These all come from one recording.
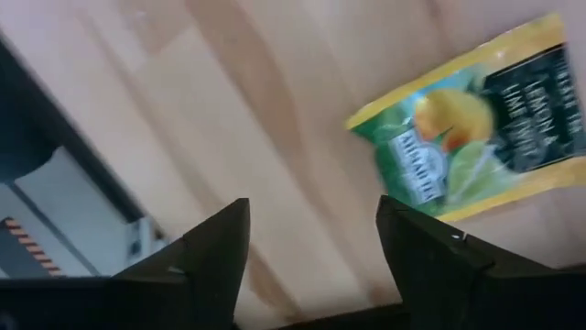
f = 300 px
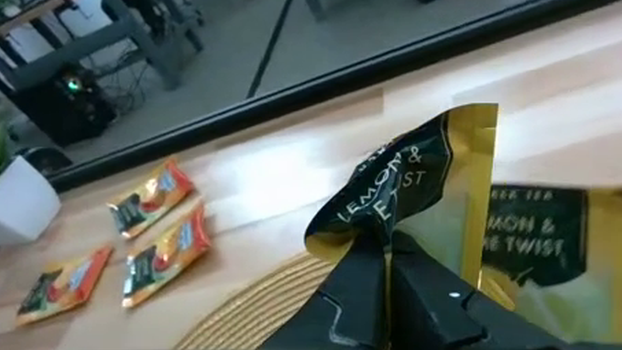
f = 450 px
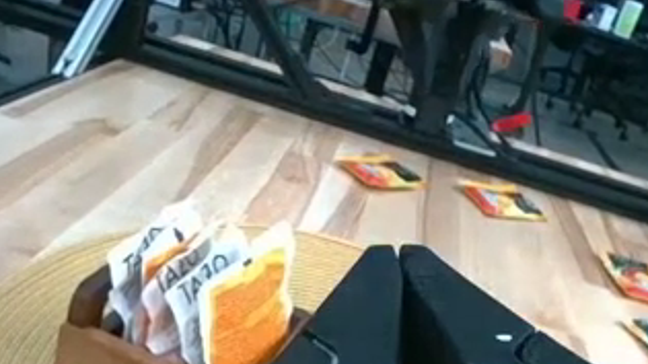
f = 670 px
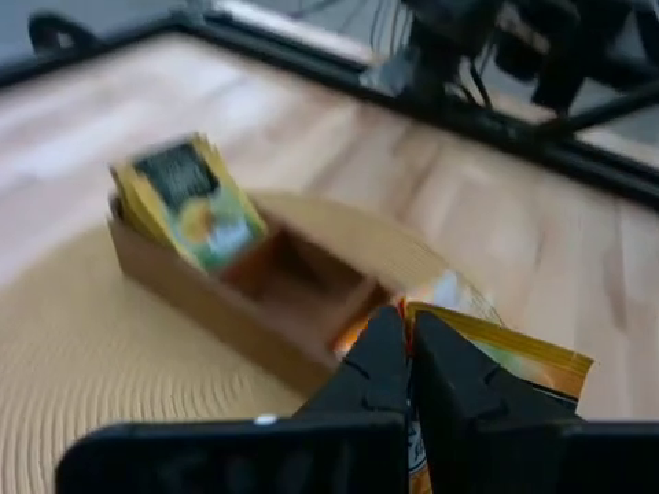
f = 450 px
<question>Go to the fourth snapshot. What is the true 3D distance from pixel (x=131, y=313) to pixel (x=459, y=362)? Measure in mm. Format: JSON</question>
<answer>{"estimate_mm": 293}</answer>
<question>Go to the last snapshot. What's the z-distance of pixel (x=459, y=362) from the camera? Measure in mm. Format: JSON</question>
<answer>{"estimate_mm": 75}</answer>
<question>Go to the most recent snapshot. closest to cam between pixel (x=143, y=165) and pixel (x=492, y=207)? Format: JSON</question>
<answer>{"estimate": "pixel (x=143, y=165)"}</answer>
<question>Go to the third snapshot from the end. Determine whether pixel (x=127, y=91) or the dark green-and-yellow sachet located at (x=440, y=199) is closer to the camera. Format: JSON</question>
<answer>{"estimate": "dark green-and-yellow sachet located at (x=440, y=199)"}</answer>
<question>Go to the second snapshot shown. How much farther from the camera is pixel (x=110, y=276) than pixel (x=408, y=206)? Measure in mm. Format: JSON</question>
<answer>{"estimate_mm": 259}</answer>
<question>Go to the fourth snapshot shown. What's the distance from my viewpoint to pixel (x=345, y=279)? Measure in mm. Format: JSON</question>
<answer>{"estimate_mm": 322}</answer>
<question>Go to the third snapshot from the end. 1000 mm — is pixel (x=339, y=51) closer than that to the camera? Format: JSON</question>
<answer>{"estimate": false}</answer>
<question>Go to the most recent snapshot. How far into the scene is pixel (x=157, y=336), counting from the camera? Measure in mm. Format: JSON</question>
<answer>{"estimate_mm": 309}</answer>
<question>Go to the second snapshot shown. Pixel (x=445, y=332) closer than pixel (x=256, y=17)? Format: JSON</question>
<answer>{"estimate": true}</answer>
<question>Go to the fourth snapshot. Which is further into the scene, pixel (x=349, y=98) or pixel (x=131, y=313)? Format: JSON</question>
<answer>{"estimate": "pixel (x=349, y=98)"}</answer>
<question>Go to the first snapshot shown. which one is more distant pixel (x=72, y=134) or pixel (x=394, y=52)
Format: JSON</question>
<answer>{"estimate": "pixel (x=72, y=134)"}</answer>
